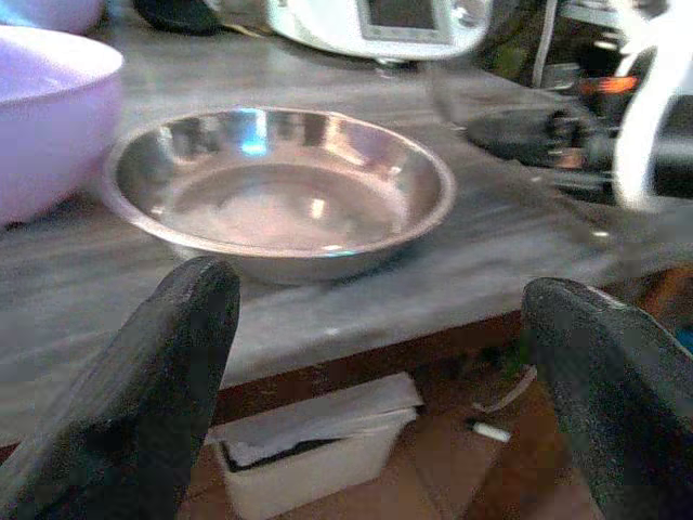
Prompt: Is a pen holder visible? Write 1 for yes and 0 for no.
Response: 0

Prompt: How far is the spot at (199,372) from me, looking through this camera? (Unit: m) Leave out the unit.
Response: 0.077

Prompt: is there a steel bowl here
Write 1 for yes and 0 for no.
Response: 1

